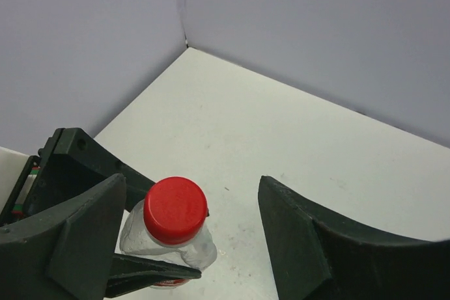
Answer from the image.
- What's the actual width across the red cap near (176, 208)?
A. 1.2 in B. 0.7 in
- A
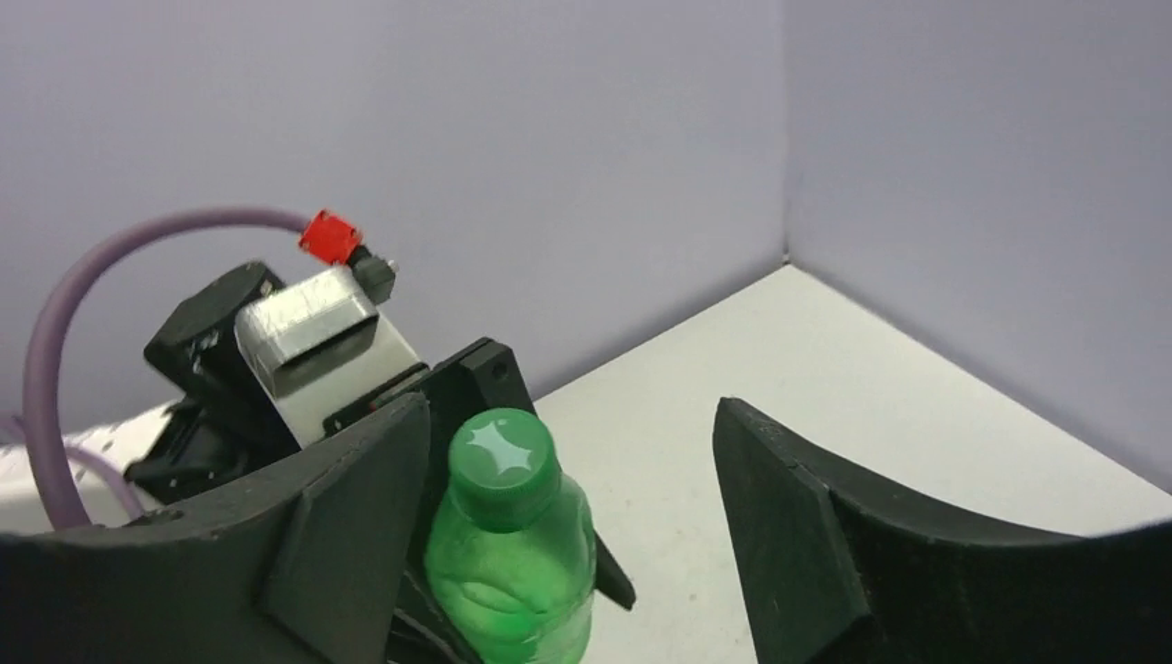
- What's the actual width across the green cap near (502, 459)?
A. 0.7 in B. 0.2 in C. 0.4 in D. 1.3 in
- D
